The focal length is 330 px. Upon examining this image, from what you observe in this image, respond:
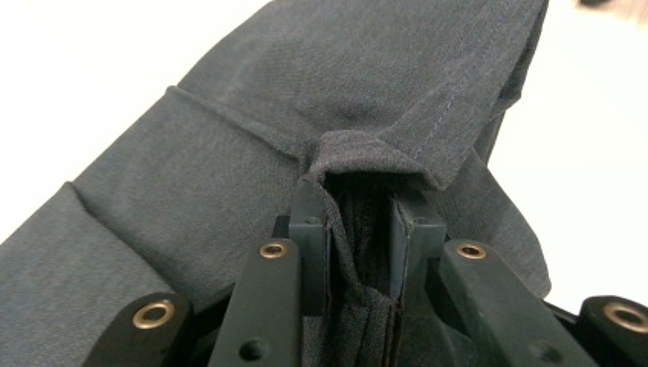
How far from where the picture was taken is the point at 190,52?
21.9 cm

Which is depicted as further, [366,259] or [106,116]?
[106,116]

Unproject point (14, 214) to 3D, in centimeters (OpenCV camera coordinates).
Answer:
(-17.0, 1.7, 18.1)

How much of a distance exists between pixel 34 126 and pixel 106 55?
64mm

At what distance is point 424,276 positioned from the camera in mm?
81

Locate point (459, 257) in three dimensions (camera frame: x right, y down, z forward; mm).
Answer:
(28, 16, 70)

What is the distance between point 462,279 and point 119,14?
0.289 metres

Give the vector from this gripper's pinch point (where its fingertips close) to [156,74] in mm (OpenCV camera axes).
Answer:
(-118, -79, 100)

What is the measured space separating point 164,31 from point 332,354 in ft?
0.774

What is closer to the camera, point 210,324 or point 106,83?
point 210,324

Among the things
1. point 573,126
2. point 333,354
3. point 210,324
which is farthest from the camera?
point 573,126

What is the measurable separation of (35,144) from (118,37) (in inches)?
3.57

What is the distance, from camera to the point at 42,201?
0.601 feet

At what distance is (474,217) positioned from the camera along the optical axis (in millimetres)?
123

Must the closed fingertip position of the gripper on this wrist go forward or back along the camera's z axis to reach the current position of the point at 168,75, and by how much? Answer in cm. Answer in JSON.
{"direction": "forward", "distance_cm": 9.9}

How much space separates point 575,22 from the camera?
0.193 meters

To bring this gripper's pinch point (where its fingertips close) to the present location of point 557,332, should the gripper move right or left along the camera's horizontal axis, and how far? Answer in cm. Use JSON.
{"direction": "right", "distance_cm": 2.6}

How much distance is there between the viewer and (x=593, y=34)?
188 millimetres

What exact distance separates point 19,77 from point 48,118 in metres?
0.049

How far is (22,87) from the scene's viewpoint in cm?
22.2

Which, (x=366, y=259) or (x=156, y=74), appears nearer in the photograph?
(x=366, y=259)

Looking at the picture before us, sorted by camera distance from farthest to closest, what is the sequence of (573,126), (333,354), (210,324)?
(573,126) → (333,354) → (210,324)

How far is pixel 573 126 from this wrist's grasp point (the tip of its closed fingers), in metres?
0.135

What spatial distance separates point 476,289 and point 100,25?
295 mm

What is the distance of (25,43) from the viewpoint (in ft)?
0.782

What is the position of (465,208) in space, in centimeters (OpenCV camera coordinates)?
(5.3, 0.9, 12.5)

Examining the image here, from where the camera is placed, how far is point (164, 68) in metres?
0.216
